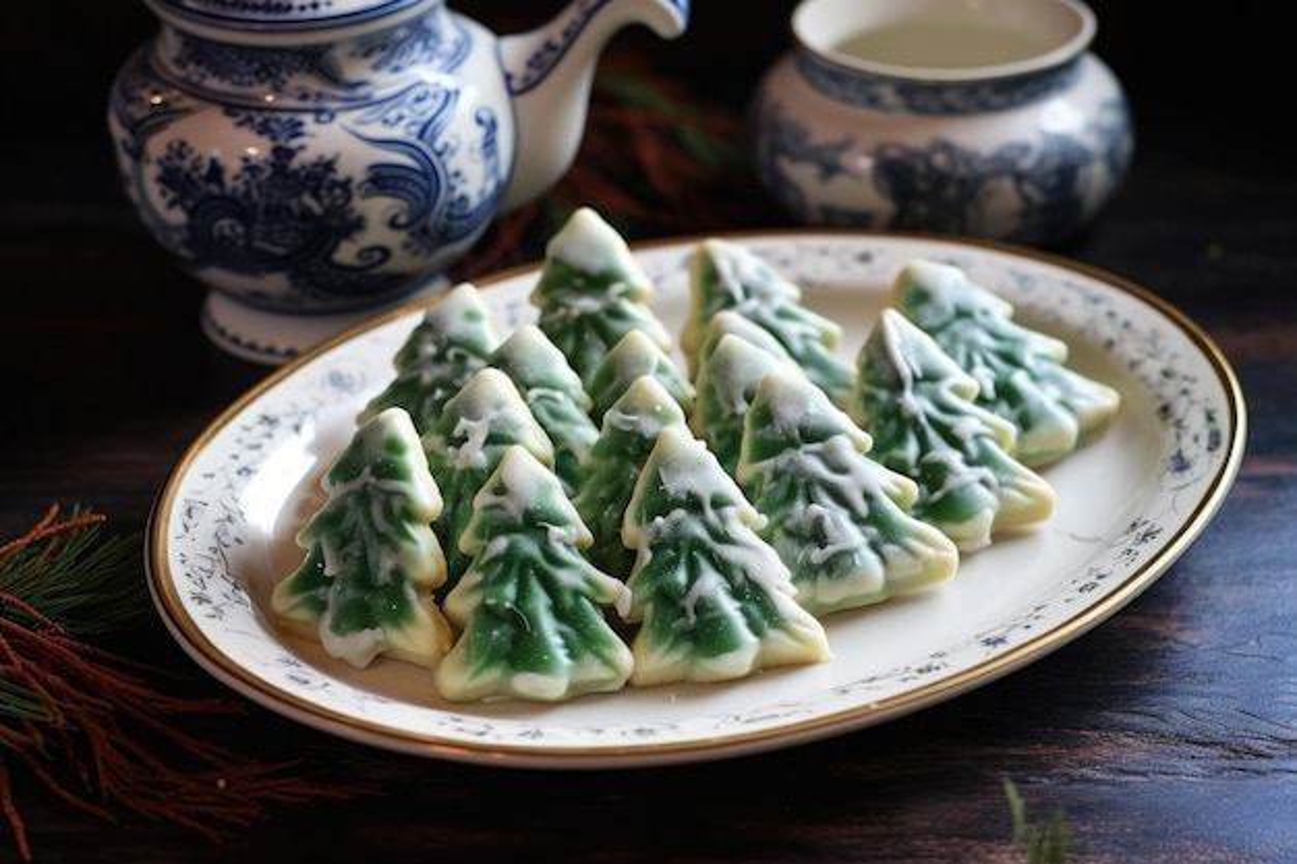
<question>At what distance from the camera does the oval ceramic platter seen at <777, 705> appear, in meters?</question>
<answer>0.756m</answer>
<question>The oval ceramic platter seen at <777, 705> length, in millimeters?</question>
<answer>300mm</answer>
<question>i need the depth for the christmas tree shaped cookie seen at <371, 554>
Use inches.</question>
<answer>30.7in</answer>
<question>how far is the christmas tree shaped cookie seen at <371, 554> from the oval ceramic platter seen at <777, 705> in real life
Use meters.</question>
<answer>0.115m</answer>
